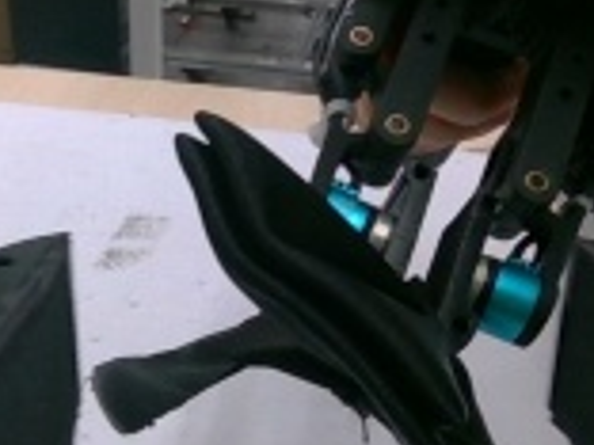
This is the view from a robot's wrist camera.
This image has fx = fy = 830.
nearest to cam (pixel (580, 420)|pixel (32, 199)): pixel (580, 420)
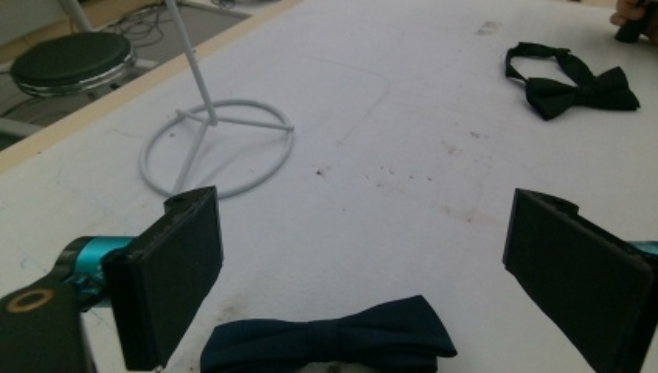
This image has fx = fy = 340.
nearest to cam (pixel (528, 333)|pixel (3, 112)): pixel (528, 333)
